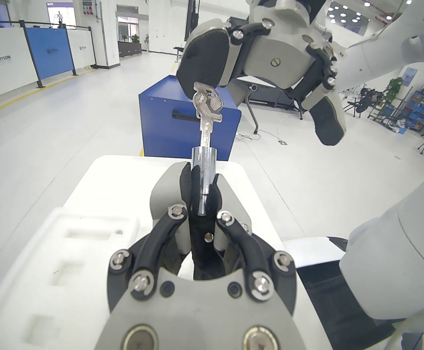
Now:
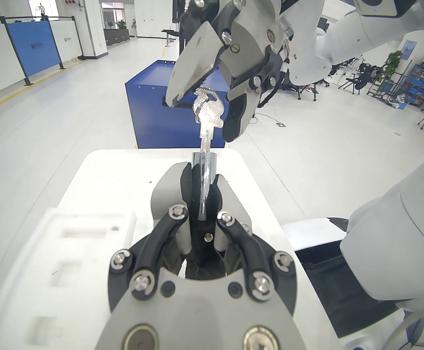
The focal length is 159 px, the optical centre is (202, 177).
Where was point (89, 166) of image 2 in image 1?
[96, 170]
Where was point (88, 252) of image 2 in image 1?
[91, 254]
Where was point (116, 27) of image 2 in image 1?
[130, 40]
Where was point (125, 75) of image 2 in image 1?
[135, 86]
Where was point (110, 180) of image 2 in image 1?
[116, 185]
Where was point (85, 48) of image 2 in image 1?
[99, 58]
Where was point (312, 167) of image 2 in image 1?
[313, 186]
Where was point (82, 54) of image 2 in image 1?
[95, 63]
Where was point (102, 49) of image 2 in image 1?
[114, 60]
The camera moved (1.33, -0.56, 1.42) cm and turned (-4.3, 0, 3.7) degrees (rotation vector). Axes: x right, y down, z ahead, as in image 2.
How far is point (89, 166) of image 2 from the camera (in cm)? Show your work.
Match in image 1: (96, 170)
Lens distortion: small
With the camera's turn undone = (96, 170) rotated by (4.3, 0, -3.7) degrees = (95, 165)
Disparity in x = 95 - 89 = 6 px, too small to triangulate
Depth by eye ≈ 52.8 cm
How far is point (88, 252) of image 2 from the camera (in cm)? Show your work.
Match in image 1: (91, 254)
Lens distortion: too large to triangulate
Depth by eye ≈ 30.9 cm
